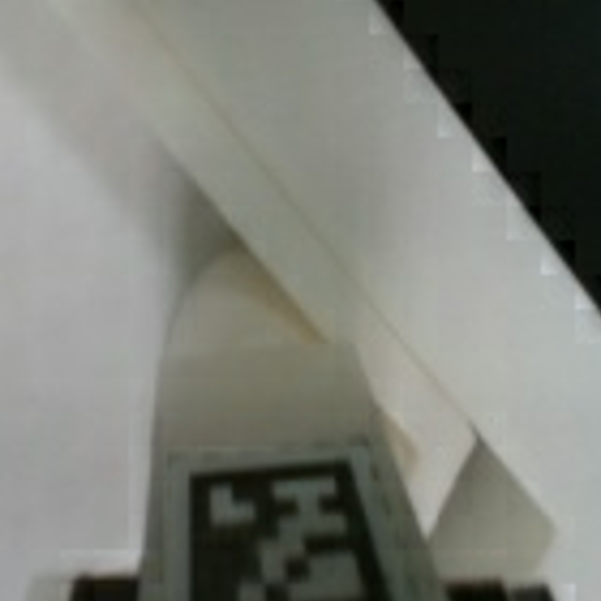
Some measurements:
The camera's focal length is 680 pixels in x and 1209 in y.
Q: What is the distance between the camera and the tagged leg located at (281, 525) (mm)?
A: 71 millimeters
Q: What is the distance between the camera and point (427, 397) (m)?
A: 0.111 meters
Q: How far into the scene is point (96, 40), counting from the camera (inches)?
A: 3.6 inches
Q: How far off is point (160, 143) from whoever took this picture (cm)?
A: 12.3 centimeters
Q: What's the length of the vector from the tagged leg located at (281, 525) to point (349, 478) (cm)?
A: 1.0 centimeters
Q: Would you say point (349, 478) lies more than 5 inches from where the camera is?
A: No
